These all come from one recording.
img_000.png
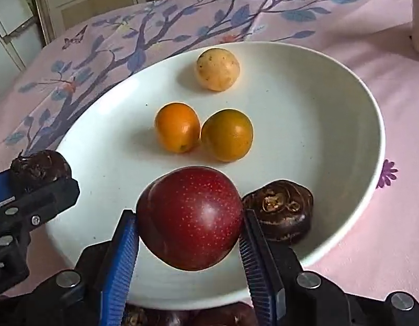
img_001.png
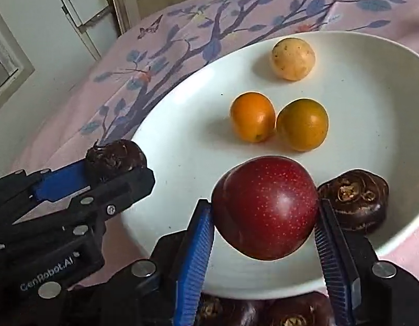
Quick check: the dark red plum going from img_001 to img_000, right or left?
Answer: left
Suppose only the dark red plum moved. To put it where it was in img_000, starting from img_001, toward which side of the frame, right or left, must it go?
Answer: left
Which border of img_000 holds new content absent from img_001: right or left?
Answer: right
